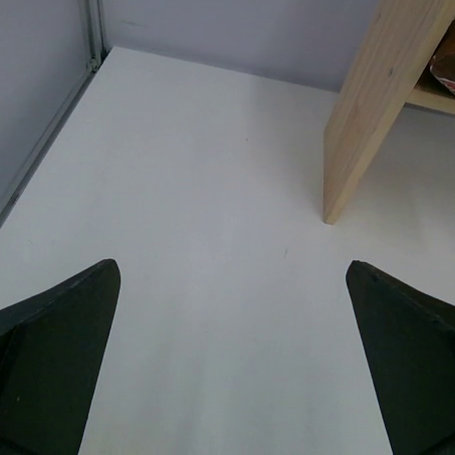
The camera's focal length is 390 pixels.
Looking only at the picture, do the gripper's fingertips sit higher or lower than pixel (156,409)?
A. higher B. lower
A.
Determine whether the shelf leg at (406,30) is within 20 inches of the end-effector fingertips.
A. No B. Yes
B.
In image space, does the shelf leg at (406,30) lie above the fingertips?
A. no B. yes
B.
